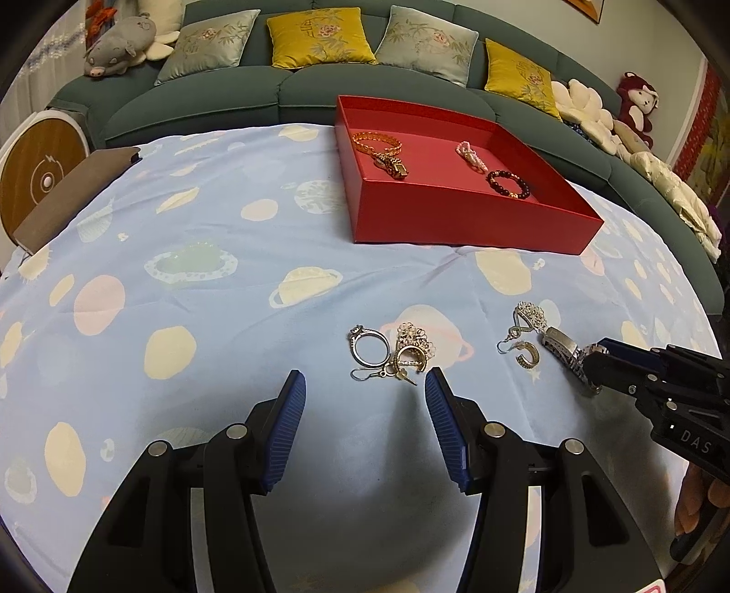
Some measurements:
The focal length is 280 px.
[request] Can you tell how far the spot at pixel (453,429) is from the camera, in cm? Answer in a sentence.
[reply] The spot at pixel (453,429) appears at a camera distance of 8.1 cm.
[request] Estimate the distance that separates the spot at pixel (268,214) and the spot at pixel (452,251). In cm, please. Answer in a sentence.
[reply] A string stretched from the spot at pixel (268,214) to the spot at pixel (452,251) would measure 14.0 cm.
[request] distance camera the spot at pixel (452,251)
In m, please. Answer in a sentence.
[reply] The estimated depth of the spot at pixel (452,251) from the camera is 0.197 m.
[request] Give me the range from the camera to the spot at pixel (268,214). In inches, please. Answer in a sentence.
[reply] The distance between the lens and the spot at pixel (268,214) is 7.8 in.
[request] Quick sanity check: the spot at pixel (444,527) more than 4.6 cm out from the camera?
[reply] yes
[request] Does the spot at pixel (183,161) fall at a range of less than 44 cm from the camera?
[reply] yes
